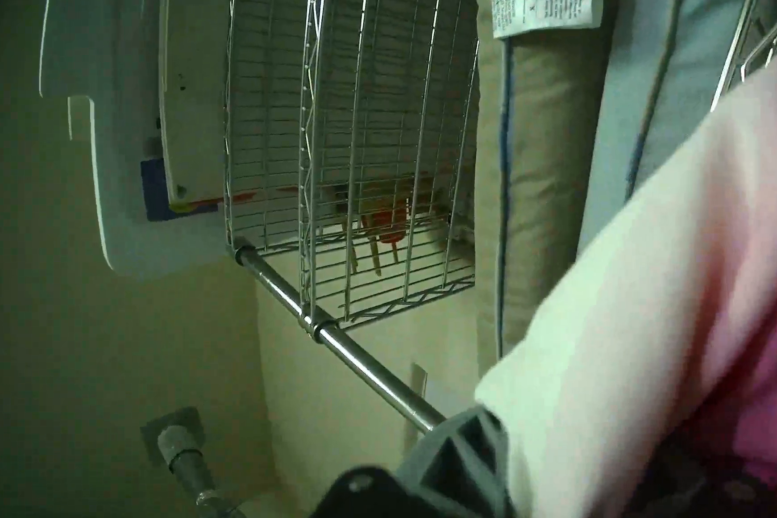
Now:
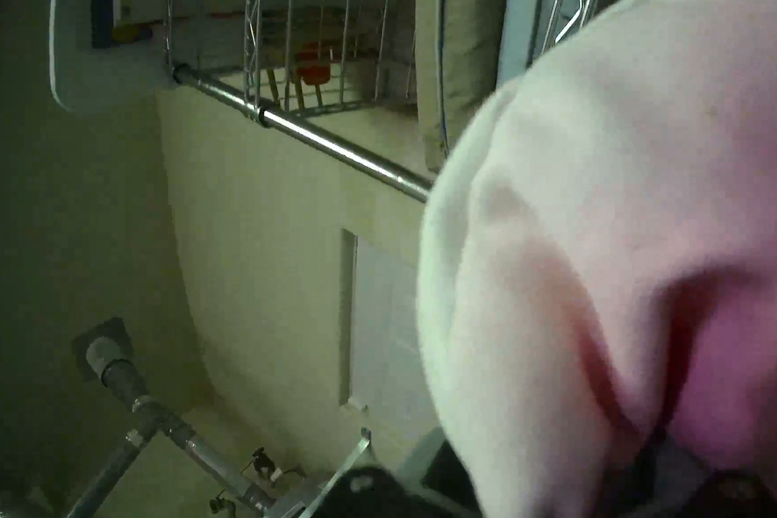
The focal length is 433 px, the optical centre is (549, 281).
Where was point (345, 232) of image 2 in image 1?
[415, 367]
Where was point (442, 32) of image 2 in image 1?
[504, 292]
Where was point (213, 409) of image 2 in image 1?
[277, 502]
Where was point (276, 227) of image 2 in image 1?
hidden
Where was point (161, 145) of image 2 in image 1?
hidden
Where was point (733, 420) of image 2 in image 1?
moved
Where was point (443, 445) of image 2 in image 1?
on the gripper
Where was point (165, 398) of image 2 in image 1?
[232, 488]
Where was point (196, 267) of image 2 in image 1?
[274, 371]
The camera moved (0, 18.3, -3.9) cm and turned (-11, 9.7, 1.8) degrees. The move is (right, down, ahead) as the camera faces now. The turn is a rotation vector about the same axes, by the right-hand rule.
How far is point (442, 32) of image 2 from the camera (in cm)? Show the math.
In image 1: (504, 292)
Lens distortion: too large to triangulate
Estimated depth ~ 40.6 cm
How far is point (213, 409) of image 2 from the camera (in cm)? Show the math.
In image 1: (277, 502)
Lens distortion: too large to triangulate
Estimated depth ~ 230.6 cm
